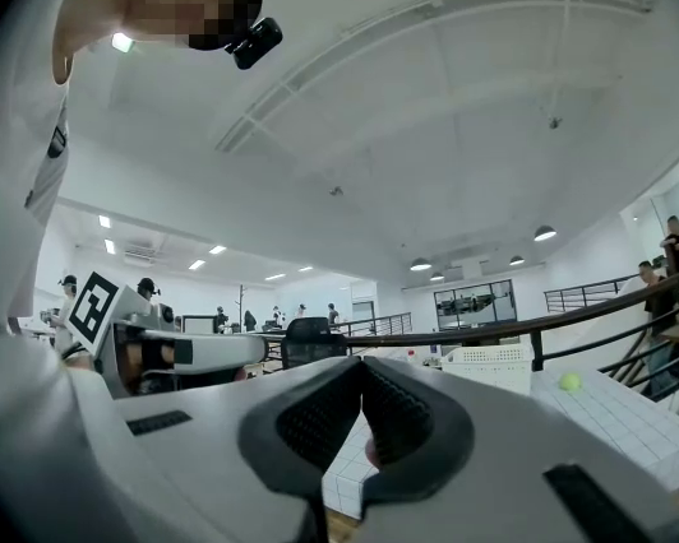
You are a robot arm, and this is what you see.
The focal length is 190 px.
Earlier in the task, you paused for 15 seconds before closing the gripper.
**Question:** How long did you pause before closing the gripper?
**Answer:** 15 seconds

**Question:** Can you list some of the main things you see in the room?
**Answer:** a basket, a ball, an office chair, railings, lamps and people

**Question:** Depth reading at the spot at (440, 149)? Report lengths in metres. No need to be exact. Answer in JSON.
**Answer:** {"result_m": 2.5}

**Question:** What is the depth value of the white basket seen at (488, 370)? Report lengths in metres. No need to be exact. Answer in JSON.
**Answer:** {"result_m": 0.6}

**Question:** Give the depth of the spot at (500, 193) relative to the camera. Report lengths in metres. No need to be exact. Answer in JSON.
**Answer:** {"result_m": 3.2}

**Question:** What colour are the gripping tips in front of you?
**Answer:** black

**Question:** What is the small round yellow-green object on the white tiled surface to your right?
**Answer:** a ball

